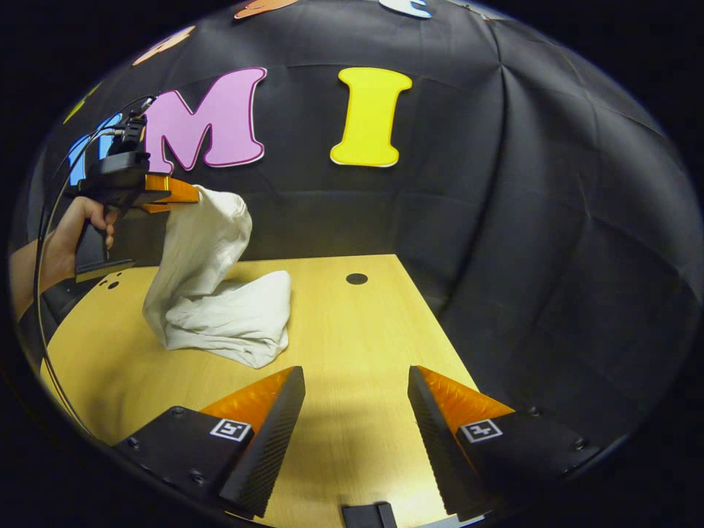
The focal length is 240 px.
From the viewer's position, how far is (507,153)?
1.384 ft

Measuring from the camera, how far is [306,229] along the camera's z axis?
612 millimetres

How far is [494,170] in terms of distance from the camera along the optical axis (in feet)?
1.527

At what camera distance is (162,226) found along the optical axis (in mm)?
532

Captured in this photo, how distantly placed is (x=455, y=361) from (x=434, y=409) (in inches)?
11.64

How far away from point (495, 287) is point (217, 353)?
666 mm

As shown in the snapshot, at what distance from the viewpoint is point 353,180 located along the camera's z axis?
1.748 feet

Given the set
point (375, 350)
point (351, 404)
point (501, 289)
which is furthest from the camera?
point (501, 289)

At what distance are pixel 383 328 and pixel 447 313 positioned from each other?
1.216ft

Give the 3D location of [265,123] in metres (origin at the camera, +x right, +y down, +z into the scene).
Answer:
(-0.197, -0.359, 0.412)

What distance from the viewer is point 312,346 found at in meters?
0.385

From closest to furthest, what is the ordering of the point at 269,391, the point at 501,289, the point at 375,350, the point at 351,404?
the point at 269,391, the point at 351,404, the point at 375,350, the point at 501,289

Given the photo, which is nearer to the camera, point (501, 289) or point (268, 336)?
point (268, 336)

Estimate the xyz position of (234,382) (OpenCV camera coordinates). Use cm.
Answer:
(-19.2, 21.5, 29.9)

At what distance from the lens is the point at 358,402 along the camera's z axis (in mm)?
276

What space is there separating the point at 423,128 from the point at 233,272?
2.152 feet

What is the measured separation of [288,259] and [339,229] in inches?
7.31

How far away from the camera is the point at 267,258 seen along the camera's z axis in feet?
2.168

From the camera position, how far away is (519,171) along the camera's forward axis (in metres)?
0.413

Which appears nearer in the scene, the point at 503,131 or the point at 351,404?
the point at 351,404

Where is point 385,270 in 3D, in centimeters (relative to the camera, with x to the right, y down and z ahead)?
(9.0, 2.1, 62.7)

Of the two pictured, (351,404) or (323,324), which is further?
(323,324)

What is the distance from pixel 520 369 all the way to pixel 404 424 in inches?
20.15
